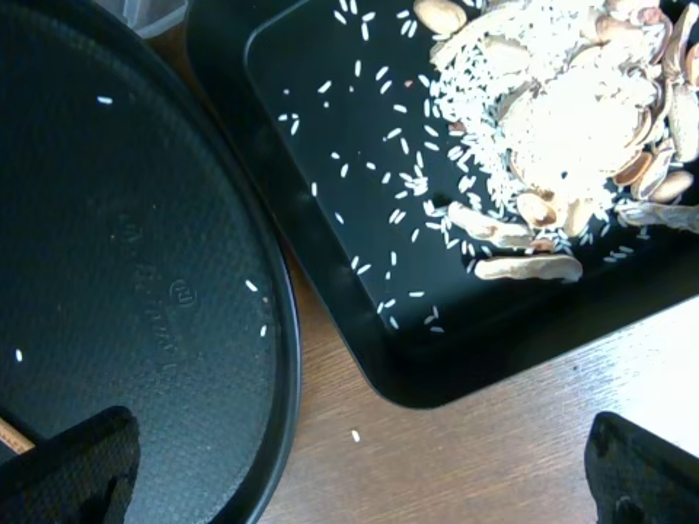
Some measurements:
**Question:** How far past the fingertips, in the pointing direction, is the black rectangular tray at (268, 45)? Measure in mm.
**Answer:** 154 millimetres

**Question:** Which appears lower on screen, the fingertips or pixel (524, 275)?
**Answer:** the fingertips

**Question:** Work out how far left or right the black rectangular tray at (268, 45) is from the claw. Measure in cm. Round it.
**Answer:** left by 4 centimetres

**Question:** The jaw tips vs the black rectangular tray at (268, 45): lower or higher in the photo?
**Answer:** lower

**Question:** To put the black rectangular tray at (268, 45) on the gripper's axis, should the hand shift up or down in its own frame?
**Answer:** up

